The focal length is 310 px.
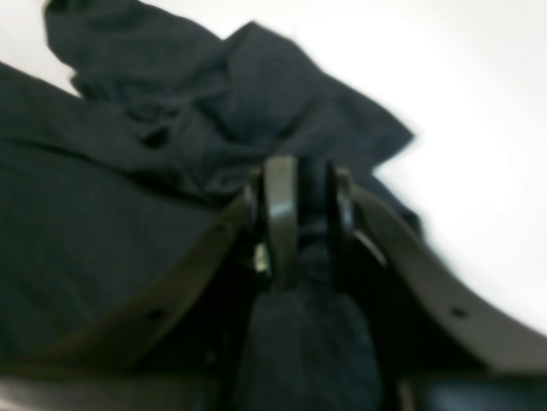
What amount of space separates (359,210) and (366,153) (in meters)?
0.061

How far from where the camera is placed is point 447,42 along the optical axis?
14.4 centimetres

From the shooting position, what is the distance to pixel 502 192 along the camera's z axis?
4.88 inches

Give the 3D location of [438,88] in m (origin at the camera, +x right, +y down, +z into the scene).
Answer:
(0.080, -0.056, 0.143)

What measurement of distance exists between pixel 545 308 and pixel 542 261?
0.018 metres

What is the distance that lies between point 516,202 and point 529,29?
0.266 feet

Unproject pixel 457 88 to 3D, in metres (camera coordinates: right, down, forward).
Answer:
(0.088, -0.056, 0.139)

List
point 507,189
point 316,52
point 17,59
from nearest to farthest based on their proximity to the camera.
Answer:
point 507,189 → point 316,52 → point 17,59

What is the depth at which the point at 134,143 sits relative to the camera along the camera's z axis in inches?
7.66

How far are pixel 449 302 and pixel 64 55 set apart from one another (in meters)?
0.271

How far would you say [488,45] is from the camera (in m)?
0.136

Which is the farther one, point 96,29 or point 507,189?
point 96,29

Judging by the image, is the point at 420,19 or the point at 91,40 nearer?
the point at 420,19

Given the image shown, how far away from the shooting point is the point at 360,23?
164 millimetres

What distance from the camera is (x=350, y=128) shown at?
5.56 inches

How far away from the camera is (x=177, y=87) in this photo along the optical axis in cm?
18.8

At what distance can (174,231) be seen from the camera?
180 millimetres

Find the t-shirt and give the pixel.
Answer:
(57, 216)
